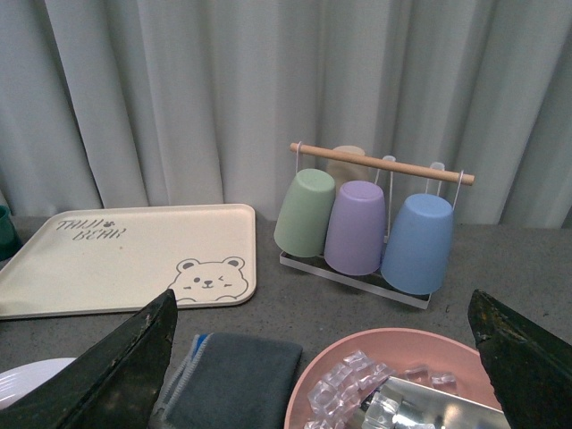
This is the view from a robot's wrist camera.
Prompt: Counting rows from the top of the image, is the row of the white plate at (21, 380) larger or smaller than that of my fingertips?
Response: Larger.

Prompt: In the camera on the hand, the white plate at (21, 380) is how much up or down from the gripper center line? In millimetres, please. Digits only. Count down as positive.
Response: +254

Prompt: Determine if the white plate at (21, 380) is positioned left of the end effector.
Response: Yes.

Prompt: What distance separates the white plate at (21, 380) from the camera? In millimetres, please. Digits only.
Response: 360

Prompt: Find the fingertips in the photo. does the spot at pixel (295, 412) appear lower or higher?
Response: Lower.

